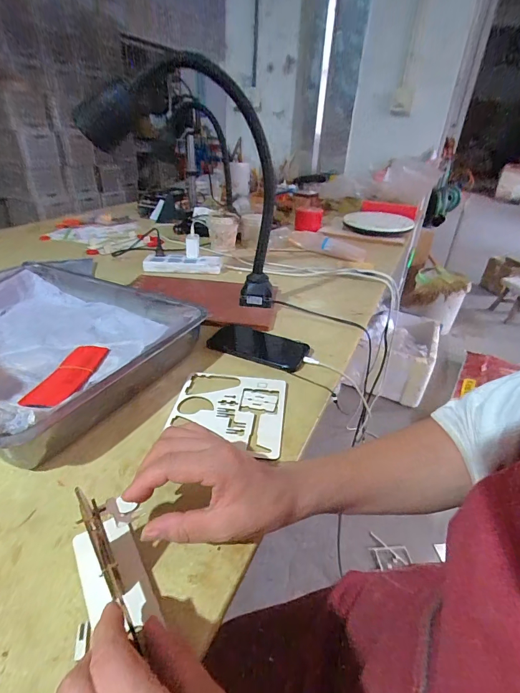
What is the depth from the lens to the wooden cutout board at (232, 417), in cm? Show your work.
Opposite edges: (171, 410), (284, 422)
Real span across the line of sight ~ 14.9 cm
Span in the image = sqrt((284 - 171)**2 + (422 - 410)**2) = 114 px
Focal length ~ 360 px
Depth = focal length * real span / span in the image = 360 * 14.9 / 114 = 47.1 cm
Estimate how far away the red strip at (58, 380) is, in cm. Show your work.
Opposite edges: (35, 408), (102, 346)
Real span across the line of sight ~ 12.8 cm
Span in the image = sqrt((102 - 35)**2 + (408 - 346)**2) = 91 px
Depth = focal length * real span / span in the image = 360 * 12.8 / 91 = 50.6 cm
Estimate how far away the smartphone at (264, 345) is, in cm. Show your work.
Opposite edges: (213, 334), (304, 360)
Real span across the line of sight ~ 15.8 cm
Span in the image = sqrt((304 - 213)**2 + (360 - 334)**2) = 95 px
Depth = focal length * real span / span in the image = 360 * 15.8 / 95 = 59.9 cm
